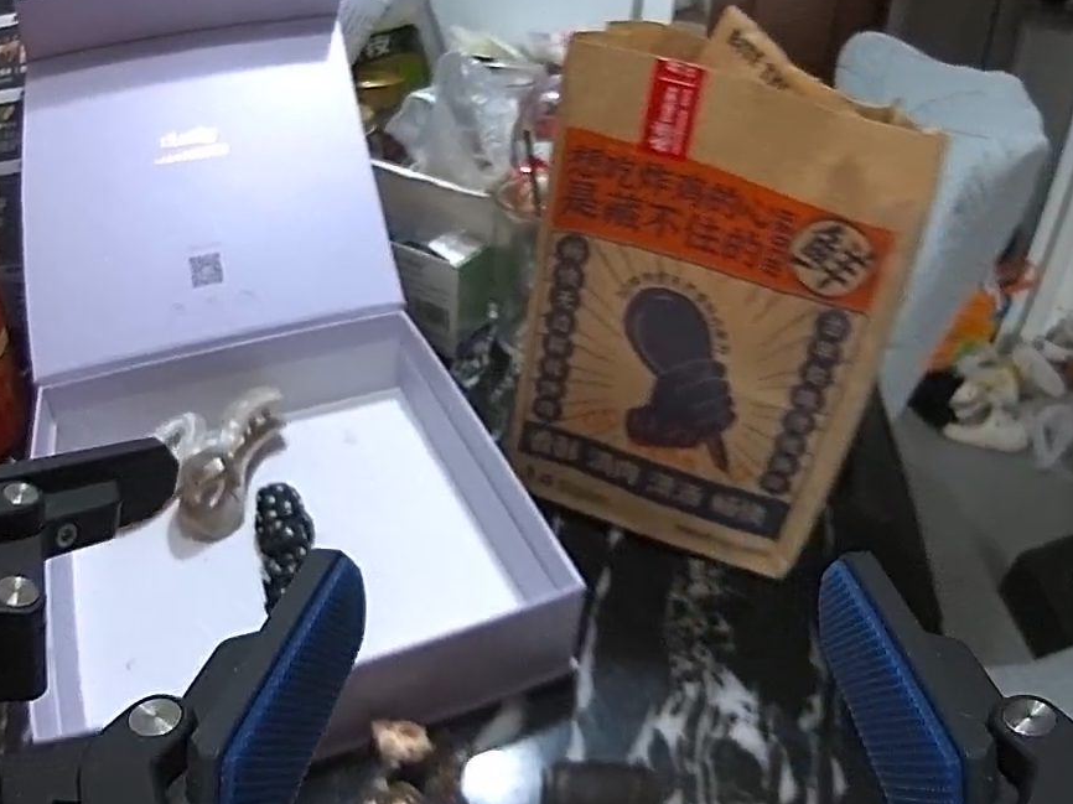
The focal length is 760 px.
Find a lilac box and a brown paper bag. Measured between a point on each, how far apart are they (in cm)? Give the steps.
Lilac box: pixel (206, 243), depth ≈ 39.5 cm
Brown paper bag: pixel (729, 238), depth ≈ 29.8 cm
Offset across the image ≈ 27.6 cm
Depth offset = 39.5 − 29.8 = 9.7 cm
Total distance = √(offset across the image² + depth offset²) = √(27.6² + 9.7²) = 29.3 cm
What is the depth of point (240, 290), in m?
0.40
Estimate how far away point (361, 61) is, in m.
0.65
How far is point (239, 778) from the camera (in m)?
0.07
